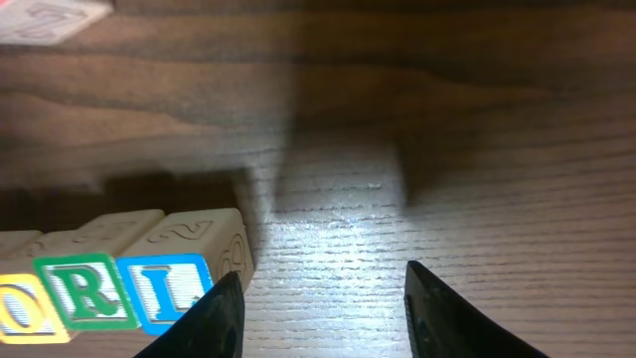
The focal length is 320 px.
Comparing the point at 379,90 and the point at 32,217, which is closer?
the point at 379,90

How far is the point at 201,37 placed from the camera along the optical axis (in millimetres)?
100

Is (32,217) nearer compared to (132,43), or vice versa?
(132,43)

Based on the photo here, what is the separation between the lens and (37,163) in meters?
0.12

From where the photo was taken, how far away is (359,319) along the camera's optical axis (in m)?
0.13

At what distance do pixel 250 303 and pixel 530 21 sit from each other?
0.448ft

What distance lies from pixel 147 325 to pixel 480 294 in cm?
11.6

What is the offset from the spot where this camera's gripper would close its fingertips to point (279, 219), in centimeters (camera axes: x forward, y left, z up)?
(2.4, 1.3, 1.9)

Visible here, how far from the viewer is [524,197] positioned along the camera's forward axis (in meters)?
0.10

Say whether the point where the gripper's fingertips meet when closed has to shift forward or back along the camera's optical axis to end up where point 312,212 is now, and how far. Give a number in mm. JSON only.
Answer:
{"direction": "forward", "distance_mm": 21}

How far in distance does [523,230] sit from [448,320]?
0.06 m

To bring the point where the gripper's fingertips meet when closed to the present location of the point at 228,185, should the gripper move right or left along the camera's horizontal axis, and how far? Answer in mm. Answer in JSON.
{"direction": "left", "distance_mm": 31}

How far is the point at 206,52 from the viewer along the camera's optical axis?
10.2 centimetres

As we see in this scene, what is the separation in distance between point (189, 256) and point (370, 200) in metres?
0.06

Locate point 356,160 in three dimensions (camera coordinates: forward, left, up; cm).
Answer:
(10.7, -1.4, 0.6)

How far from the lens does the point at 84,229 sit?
4.63 inches

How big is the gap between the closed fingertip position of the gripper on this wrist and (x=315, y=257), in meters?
0.03

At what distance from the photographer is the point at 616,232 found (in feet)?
0.34

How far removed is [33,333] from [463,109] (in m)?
0.16

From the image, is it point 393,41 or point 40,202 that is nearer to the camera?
point 393,41

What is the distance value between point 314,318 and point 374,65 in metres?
0.10

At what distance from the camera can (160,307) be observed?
0.328ft

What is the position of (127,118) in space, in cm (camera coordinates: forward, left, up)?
(11.3, 6.6, 2.1)

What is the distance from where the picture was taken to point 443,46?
0.09 metres

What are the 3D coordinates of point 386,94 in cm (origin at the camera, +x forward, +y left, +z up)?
(9.9, -2.2, 2.5)
